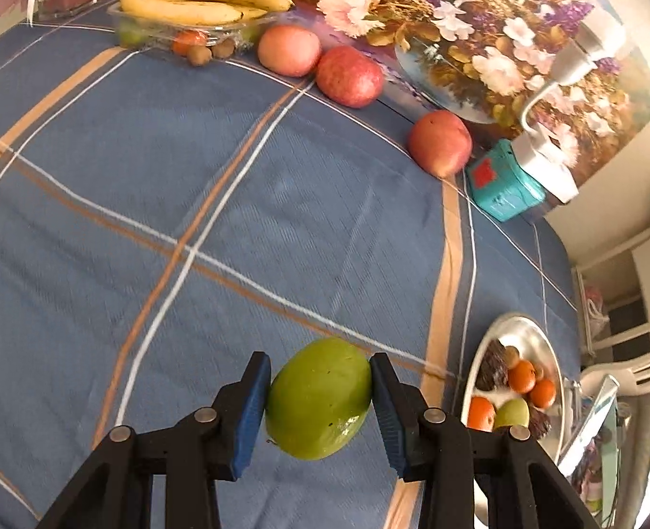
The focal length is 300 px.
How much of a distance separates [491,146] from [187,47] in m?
0.407

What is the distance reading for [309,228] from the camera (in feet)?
0.716

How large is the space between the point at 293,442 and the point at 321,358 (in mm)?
31

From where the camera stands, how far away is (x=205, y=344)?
6.17 inches

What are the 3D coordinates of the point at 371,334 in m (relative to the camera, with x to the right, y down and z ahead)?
(0.034, 0.050, 0.207)

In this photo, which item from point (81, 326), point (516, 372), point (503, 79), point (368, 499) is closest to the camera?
point (81, 326)

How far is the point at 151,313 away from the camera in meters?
0.149

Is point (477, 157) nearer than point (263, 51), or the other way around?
point (263, 51)

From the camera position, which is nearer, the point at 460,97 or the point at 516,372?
the point at 516,372

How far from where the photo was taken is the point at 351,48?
26.8 centimetres

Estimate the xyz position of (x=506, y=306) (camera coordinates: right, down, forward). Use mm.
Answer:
(204, 44, 284)

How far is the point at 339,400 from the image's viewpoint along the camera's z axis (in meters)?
0.087

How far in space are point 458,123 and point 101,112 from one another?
14.24 inches

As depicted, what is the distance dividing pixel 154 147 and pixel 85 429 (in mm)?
201

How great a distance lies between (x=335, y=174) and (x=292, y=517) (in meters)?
0.262

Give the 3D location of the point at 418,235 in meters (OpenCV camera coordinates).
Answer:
(0.086, -0.027, 0.261)

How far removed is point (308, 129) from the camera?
0.257 metres

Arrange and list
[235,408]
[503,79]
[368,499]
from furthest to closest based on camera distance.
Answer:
[503,79] → [368,499] → [235,408]

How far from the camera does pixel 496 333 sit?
0.775 ft

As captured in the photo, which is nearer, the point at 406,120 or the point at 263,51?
the point at 263,51

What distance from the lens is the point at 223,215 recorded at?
19.2 cm

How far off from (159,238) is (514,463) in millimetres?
204

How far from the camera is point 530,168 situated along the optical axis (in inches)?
10.96
